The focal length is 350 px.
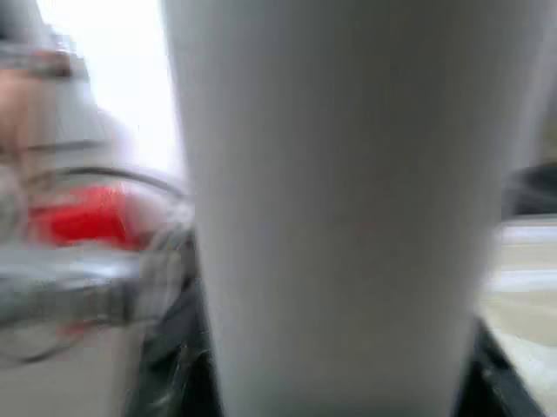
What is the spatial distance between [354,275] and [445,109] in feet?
0.08

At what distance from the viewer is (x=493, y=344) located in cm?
6.5

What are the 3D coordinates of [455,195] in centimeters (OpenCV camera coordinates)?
(2.2, -0.1, 4.6)

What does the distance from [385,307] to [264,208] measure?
2.3 cm

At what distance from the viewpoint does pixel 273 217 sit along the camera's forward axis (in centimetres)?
4.8

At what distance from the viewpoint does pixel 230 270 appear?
56 mm

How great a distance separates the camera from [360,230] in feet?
0.15

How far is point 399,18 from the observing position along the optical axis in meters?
0.04

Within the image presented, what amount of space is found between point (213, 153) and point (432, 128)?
28 mm

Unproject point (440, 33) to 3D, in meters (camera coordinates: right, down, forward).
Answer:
(0.017, -0.018, 0.038)

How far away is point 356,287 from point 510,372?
3.6 cm

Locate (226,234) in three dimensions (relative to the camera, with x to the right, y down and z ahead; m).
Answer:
(-0.008, 0.005, 0.053)

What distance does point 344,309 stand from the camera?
0.05 meters

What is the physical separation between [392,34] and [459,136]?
1.5 cm

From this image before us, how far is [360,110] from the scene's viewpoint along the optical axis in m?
0.04

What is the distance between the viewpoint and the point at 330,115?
41 millimetres

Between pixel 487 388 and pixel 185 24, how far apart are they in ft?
0.24

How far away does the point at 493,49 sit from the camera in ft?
0.13
